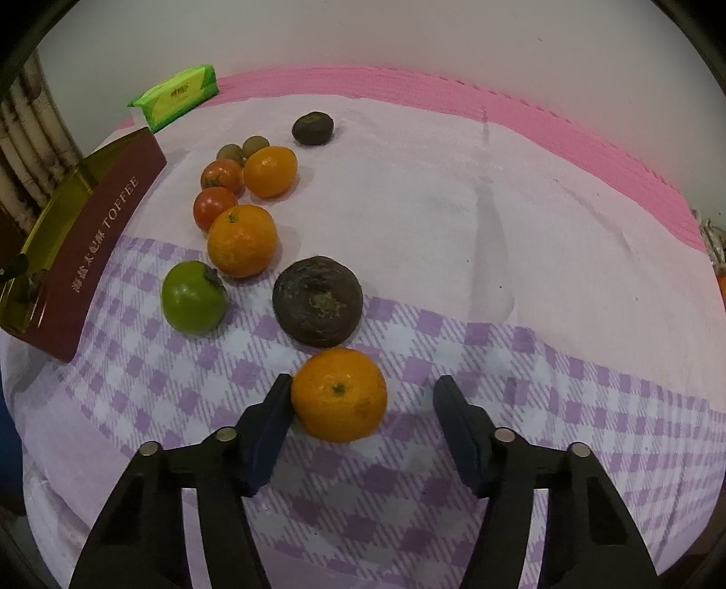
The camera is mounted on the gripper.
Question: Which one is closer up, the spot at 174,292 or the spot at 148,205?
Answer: The nearer to the camera, of the spot at 174,292 and the spot at 148,205, is the spot at 174,292.

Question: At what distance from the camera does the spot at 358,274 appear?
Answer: The camera depth at the spot at 358,274 is 15 centimetres.

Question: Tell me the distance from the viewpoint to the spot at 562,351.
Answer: The spot at 562,351 appears at a camera distance of 13 centimetres.

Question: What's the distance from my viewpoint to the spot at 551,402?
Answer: The spot at 551,402 appears at a camera distance of 12 centimetres.

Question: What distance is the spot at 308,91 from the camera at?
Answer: The camera is separated from the spot at 308,91 by 27 centimetres.

